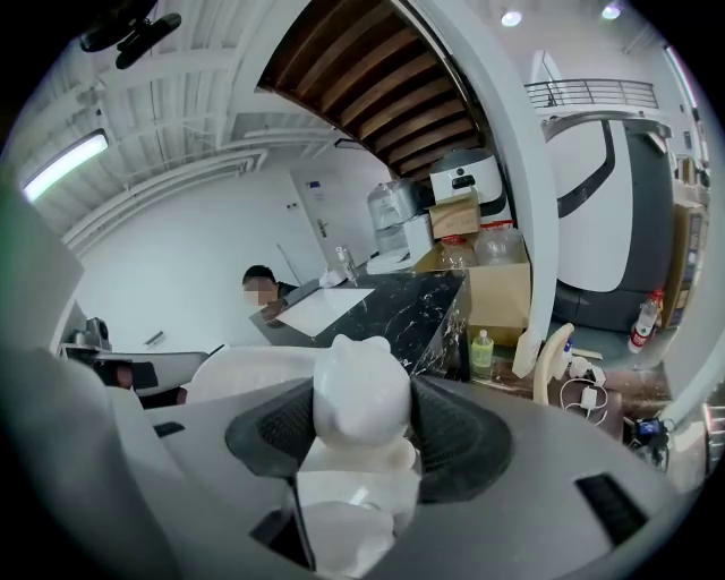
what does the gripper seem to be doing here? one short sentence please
it seems to be gripping a white figurine near a dark counter.
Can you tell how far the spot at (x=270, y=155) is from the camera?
210.0 centimetres
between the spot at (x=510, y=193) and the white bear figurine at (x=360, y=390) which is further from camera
the spot at (x=510, y=193)
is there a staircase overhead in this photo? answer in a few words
yes, with brown wooden steps
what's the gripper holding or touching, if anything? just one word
figurine
